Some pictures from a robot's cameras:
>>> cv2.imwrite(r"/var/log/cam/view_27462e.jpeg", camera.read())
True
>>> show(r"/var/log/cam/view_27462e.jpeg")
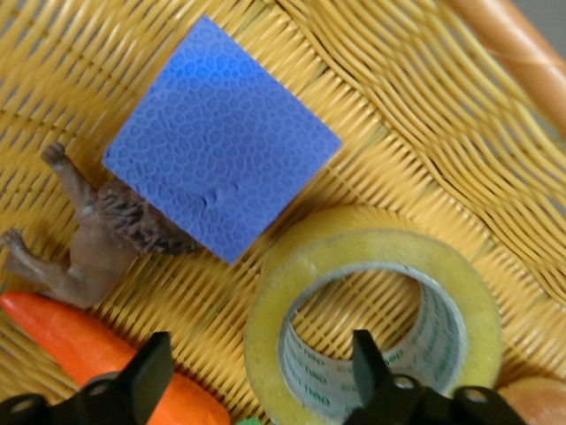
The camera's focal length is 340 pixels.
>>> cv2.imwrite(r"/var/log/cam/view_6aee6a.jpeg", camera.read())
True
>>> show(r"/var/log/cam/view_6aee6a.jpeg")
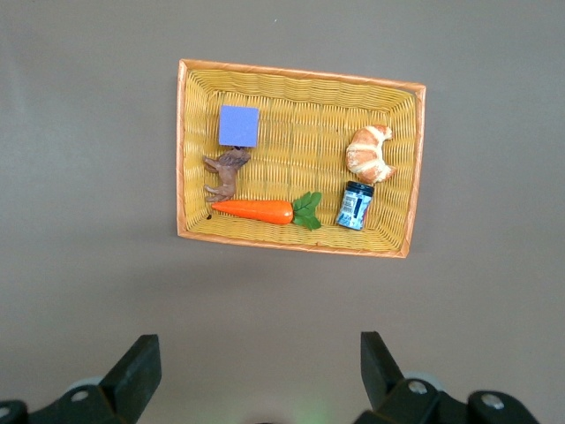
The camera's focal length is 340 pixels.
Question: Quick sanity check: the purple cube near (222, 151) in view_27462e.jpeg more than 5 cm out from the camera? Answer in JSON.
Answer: {"value": true}

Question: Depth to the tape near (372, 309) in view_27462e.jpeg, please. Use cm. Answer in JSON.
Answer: {"value_cm": 19.3}

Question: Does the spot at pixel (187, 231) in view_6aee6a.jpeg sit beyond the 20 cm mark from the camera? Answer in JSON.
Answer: {"value": true}

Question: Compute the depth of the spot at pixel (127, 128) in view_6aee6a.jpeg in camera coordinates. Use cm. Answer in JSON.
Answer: {"value_cm": 59.5}

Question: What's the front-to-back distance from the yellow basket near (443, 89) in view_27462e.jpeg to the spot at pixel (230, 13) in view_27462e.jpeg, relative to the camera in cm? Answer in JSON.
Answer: {"value_cm": 2.4}

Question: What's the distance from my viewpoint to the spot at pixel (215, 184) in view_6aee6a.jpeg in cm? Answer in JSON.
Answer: {"value_cm": 60.3}

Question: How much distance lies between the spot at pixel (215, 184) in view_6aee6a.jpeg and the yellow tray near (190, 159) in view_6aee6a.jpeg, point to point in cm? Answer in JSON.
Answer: {"value_cm": 6.5}

